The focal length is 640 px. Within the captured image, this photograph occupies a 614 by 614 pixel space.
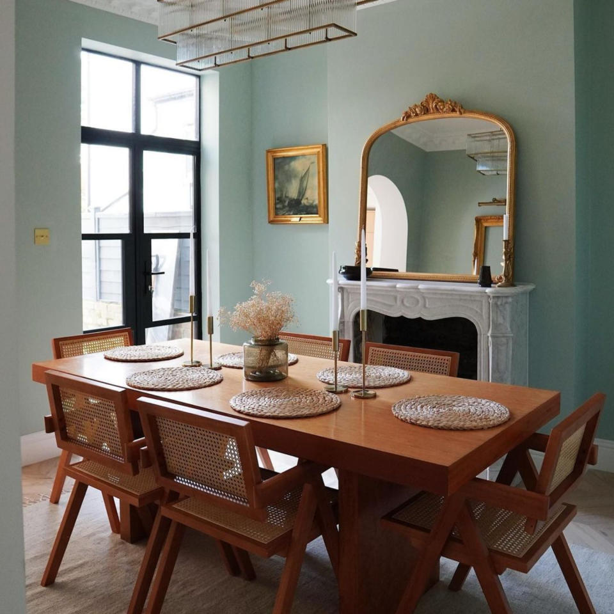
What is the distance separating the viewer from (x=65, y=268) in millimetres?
4215

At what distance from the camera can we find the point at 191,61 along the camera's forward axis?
3.00m

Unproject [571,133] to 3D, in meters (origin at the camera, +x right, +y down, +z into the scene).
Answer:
(1.49, -0.97, 3.62)

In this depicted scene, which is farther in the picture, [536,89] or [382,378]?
[536,89]

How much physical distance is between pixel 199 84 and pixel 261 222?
1237 millimetres

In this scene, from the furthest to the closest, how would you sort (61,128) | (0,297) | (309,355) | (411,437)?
(61,128) → (309,355) → (411,437) → (0,297)

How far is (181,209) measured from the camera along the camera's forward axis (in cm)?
529

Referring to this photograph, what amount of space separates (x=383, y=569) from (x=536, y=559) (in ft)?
1.97

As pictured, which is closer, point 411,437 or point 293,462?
point 411,437

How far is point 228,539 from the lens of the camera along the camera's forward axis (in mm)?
1993

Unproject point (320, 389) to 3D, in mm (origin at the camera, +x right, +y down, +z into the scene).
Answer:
(52, 328, 2545)

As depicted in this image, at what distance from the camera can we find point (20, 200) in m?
3.93

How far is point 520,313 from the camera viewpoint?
3.78 meters

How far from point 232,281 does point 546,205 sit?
2695 mm

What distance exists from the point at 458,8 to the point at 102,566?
11.9ft

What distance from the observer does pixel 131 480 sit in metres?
2.46

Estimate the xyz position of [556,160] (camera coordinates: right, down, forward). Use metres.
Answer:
(1.43, -0.84, 3.69)

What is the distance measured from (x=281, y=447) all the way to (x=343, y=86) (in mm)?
3171

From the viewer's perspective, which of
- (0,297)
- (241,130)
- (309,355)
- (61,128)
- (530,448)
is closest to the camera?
(0,297)

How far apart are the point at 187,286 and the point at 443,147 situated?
239cm

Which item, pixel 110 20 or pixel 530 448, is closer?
pixel 530 448

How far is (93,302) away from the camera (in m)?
4.66

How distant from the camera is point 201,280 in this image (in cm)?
545
